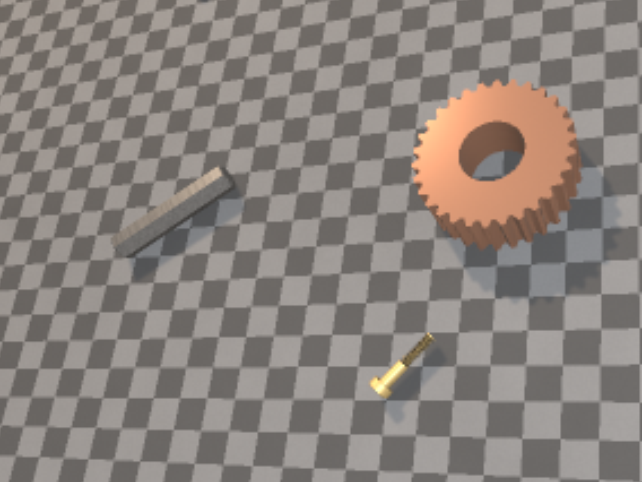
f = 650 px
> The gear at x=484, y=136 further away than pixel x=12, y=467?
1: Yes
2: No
2
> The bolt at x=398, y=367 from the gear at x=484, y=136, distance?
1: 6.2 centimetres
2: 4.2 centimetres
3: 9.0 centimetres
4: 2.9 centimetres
1
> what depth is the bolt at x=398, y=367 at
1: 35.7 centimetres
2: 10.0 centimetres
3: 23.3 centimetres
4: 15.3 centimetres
4
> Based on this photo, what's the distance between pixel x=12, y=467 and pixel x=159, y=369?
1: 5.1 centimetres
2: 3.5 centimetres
1
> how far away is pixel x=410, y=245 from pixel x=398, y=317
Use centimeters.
2.0 centimetres.
